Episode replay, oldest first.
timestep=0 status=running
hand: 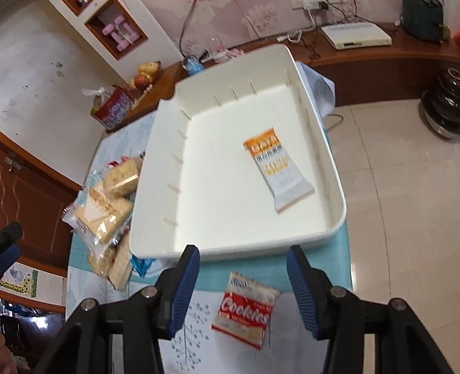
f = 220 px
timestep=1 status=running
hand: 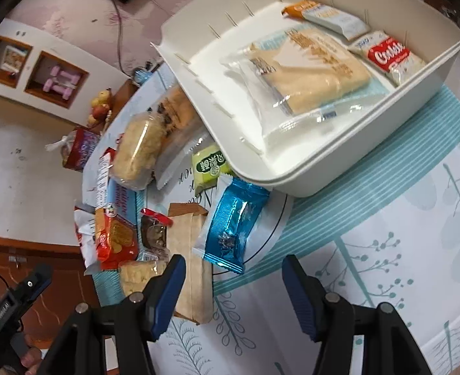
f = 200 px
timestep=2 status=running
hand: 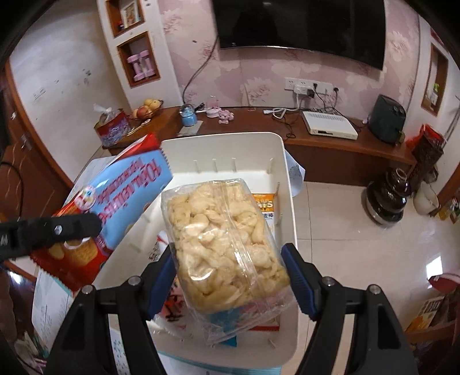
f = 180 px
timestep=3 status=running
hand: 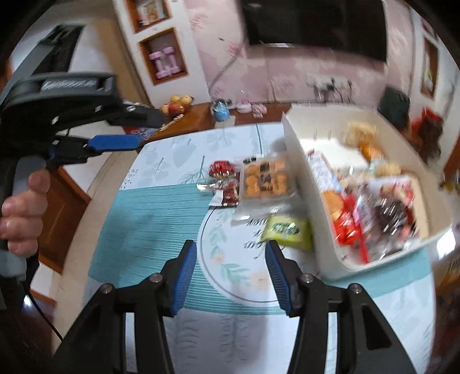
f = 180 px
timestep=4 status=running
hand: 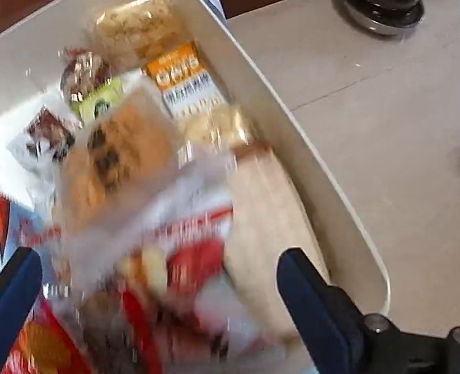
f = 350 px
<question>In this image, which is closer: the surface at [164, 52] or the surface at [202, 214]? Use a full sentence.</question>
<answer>Of the surface at [164, 52] and the surface at [202, 214], the shallower in depth is the surface at [202, 214].</answer>
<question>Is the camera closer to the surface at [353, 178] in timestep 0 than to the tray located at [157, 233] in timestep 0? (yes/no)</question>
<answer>No</answer>
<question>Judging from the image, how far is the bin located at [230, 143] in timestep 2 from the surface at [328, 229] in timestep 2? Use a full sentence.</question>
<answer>The vector from the bin located at [230, 143] in timestep 2 to the surface at [328, 229] in timestep 2 has a length of 903 mm.</answer>
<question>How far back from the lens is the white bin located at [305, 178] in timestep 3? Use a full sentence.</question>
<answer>The white bin located at [305, 178] in timestep 3 appears at a camera distance of 227 mm.</answer>
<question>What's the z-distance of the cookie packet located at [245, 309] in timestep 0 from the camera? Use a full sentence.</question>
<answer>The cookie packet located at [245, 309] in timestep 0 appears at a camera distance of 229 mm.</answer>
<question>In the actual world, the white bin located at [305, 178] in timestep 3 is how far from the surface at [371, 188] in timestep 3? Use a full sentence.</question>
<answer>The 3D distance between the white bin located at [305, 178] in timestep 3 and the surface at [371, 188] in timestep 3 comes to 107 mm.</answer>
